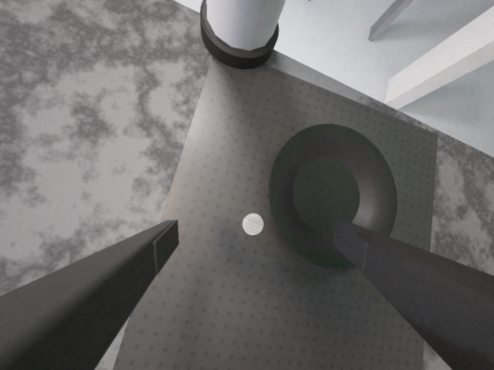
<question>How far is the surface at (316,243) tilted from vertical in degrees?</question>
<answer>Approx. 61 deg</answer>
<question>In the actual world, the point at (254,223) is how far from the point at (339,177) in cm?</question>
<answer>Approx. 12cm</answer>
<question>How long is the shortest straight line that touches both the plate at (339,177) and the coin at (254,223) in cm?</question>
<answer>Approx. 2cm</answer>
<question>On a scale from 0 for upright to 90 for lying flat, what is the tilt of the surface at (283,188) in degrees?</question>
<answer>Approx. 61 deg</answer>
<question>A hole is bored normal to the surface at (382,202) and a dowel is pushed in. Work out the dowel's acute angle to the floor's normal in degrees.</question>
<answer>Approx. 30 deg</answer>
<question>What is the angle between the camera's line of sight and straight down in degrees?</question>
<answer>Approx. 14 deg</answer>
